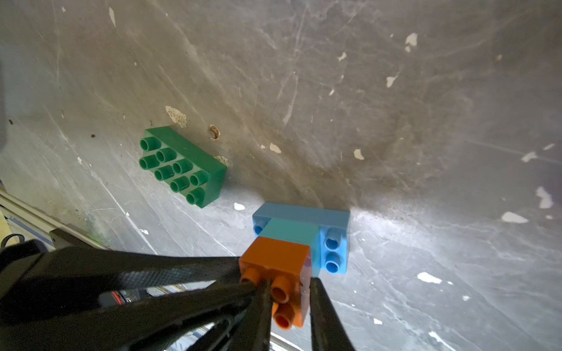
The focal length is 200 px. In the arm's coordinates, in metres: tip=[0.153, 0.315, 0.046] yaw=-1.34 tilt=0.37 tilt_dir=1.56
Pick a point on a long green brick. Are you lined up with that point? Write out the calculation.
Long green brick: at (180, 165)
Going straight down, the gripper lands at: (288, 289)
Offset right in the image: about -0.085 m
Offset up in the image: about 0.041 m
Image right, in the arm's axes = (cos(yaw), sin(yaw)) = (cos(-1.34), sin(-1.34)) = (0.229, -0.973)
Image up, in the arm's axes = (-sin(yaw), cos(yaw)) = (0.973, 0.229)
Move = offset right * image right + offset up * image up = -0.085 * (0.229, -0.973) + 0.041 * (0.973, 0.229) = (0.020, 0.092) m
New position = tip + move = (0.153, 0.315) + (0.020, 0.092) = (0.173, 0.407) m
Length of the move = sqrt(0.020^2 + 0.092^2) = 0.094 m
Lined up (within 0.02 m)? 0.094 >= 0.02, so no
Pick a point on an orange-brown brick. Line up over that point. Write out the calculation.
Orange-brown brick: at (274, 260)
Going straight down, the gripper lands at: (288, 289)
Offset right in the image: about -0.005 m
Offset up in the image: about 0.017 m
Image right, in the arm's axes = (cos(yaw), sin(yaw)) = (cos(-1.34), sin(-1.34)) = (0.229, -0.973)
Image up, in the arm's axes = (-sin(yaw), cos(yaw)) = (0.973, 0.229)
Move = offset right * image right + offset up * image up = -0.005 * (0.229, -0.973) + 0.017 * (0.973, 0.229) = (0.015, 0.009) m
New position = tip + move = (0.153, 0.315) + (0.015, 0.009) = (0.168, 0.324) m
Length of the move = sqrt(0.015^2 + 0.009^2) = 0.017 m
Already lined up (within 0.02 m)? 0.017 < 0.02, so yes
